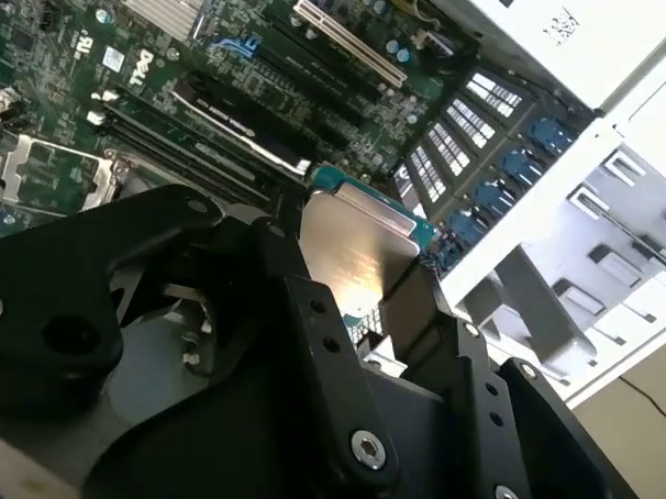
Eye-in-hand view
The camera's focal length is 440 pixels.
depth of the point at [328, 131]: 32.9cm
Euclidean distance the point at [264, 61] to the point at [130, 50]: 9.2cm
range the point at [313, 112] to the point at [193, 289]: 24.6cm
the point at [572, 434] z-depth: 9.2cm
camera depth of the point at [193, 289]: 10.3cm
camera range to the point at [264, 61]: 30.3cm
